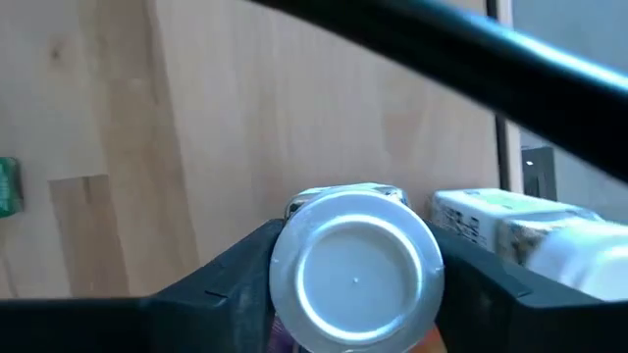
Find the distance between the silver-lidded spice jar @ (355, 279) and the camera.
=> 8.4cm.
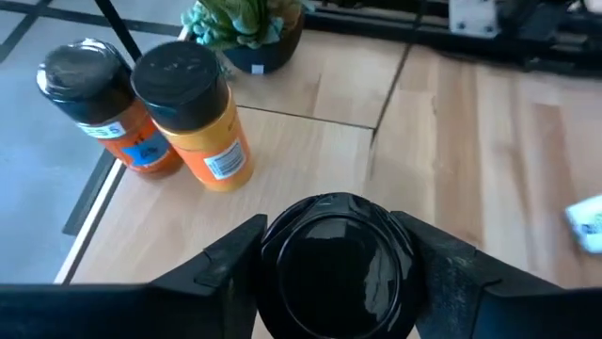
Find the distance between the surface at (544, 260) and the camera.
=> 26.5cm.
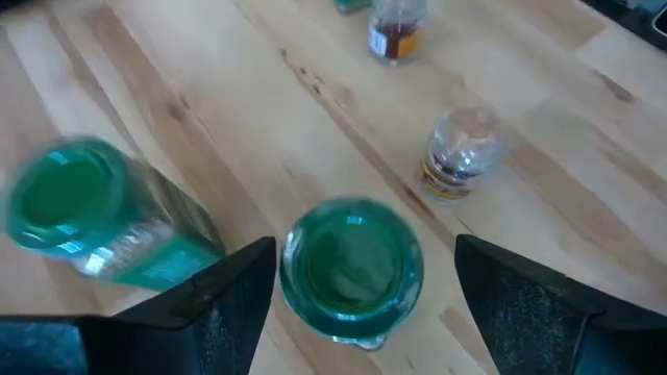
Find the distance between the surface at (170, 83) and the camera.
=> 27.2cm.
